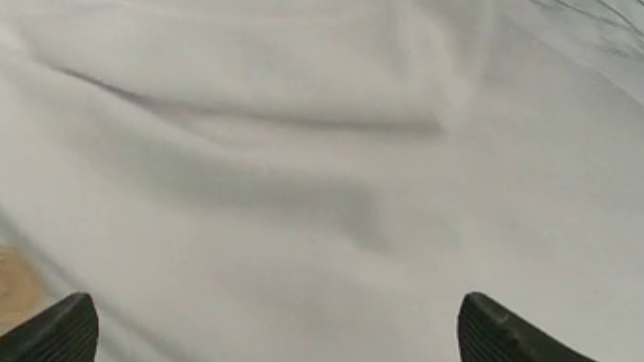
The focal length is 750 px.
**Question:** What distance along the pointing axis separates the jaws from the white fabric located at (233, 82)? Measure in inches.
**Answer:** That'd be 6.6in.

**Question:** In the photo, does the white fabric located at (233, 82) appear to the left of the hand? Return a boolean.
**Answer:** true

